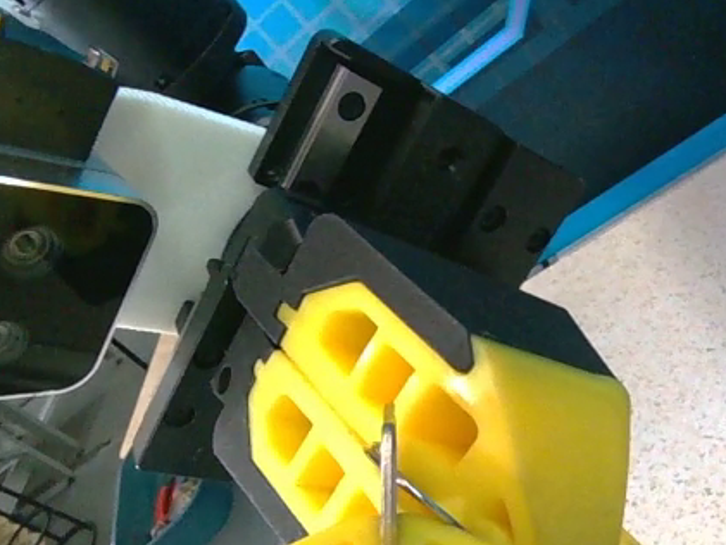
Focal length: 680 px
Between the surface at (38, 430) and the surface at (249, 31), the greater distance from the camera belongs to the surface at (38, 430).
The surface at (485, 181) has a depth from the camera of 14.7 cm.
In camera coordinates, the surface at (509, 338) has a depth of 10.1 cm.
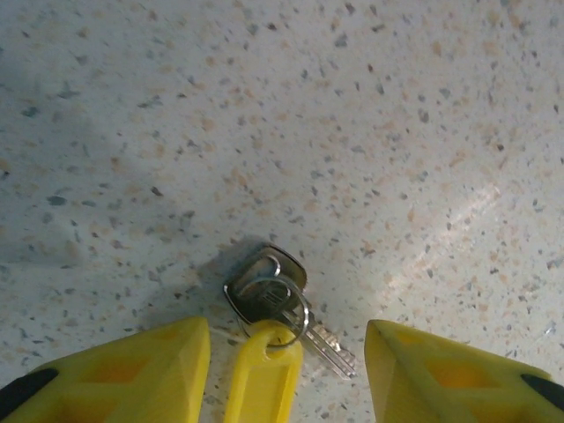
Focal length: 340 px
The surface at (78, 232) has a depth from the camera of 10.2 cm.
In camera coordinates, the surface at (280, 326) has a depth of 10.6 cm.
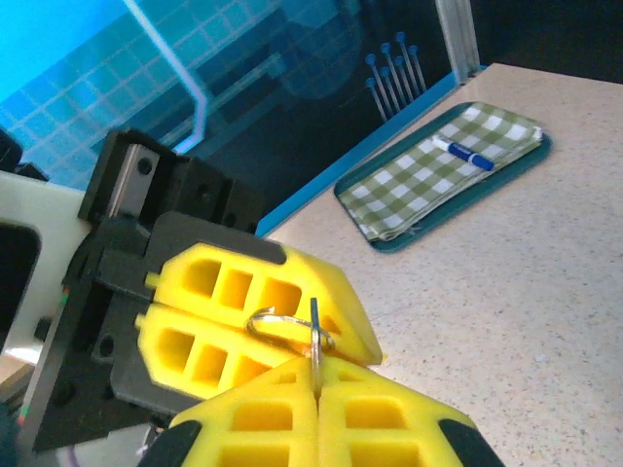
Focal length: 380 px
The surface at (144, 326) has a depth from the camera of 10.4 cm.
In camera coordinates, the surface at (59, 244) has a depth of 11.9 cm.
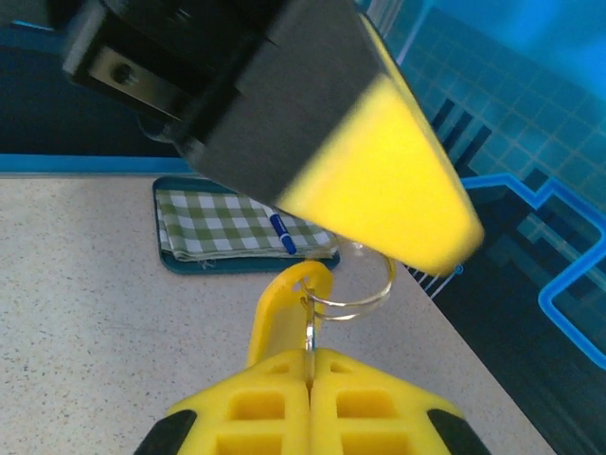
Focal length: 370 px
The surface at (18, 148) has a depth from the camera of 59.6 cm.
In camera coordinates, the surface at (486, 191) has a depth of 60.2 cm.
